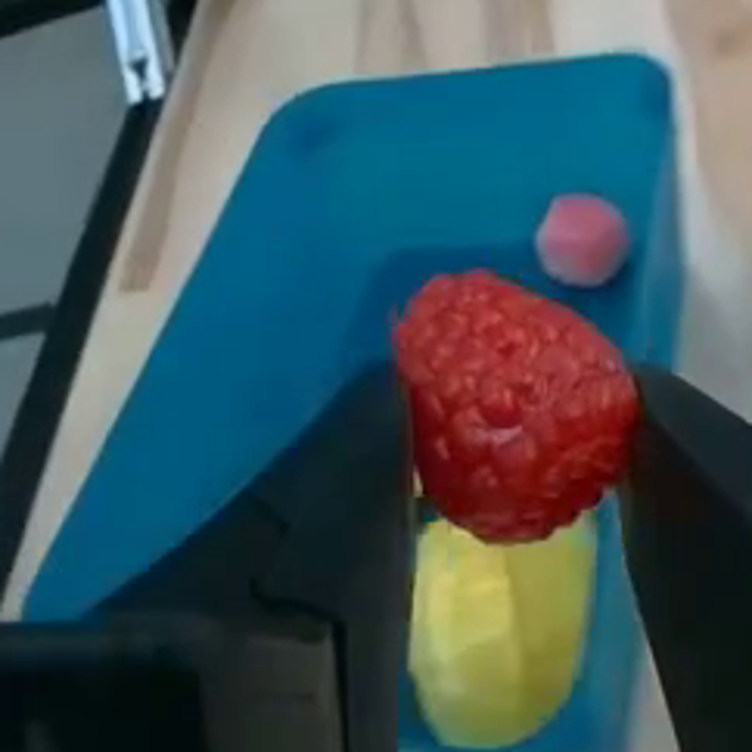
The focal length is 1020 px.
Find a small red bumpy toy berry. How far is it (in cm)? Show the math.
Pixel: (514, 374)
Opposite edges: (497, 278), (546, 532)
Apparent span = √((546 − 497)² + (532 − 278)²) = 259 px
Physical span ≈ 2.6 cm
Distance from the camera = focal length × physical span / apparent span = 1020 × 2.6 / 259 = 10.2 cm
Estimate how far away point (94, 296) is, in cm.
39.1
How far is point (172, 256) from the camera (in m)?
0.394
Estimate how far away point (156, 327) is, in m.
0.369
